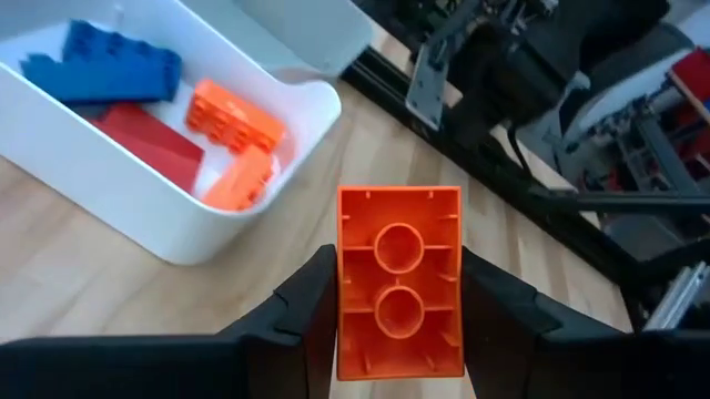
The distance between the lens and the spot at pixel 630,100 is 268.5 cm.
The distance between the lens and the spot at pixel 378,170 is 36.5 cm.
The distance between the lens and the spot at pixel 227,181 is 21.5 cm.
